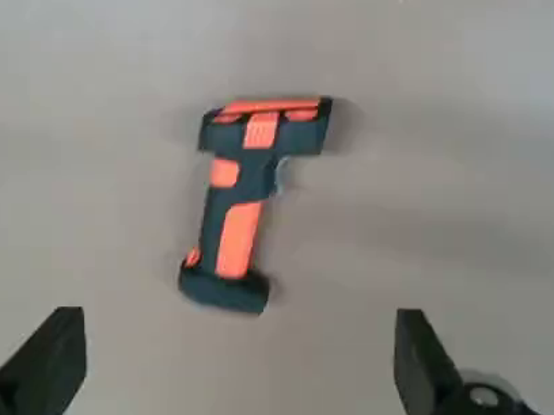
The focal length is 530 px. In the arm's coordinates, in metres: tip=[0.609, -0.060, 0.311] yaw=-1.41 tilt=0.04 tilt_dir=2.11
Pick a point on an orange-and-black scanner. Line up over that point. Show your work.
Orange-and-black scanner: pixel (243, 221)
Going straight down, the gripper lands at: (279, 161)
Offset right in the image ≈ -0.030 m
Offset up in the image ≈ -0.053 m
Image right, in the arm's axes = (cos(yaw), sin(yaw)) = (cos(-1.41), sin(-1.41)) = (0.160, -0.987)
Image up, in the arm's axes = (-sin(yaw), cos(yaw)) = (0.987, 0.160)
Move = offset right · image right + offset up · image up = -0.030 · (0.160, -0.987) + (-0.053) · (0.987, 0.160) = (-0.057, 0.021) m
Goal = tip + move = (0.609, -0.060) + (-0.057, 0.021) = (0.552, -0.039) m
Length of the move = √((-0.057)² + 0.021²) = 0.061 m
Already lined up (within 0.02 m)? 0.061 ≥ 0.02, so no
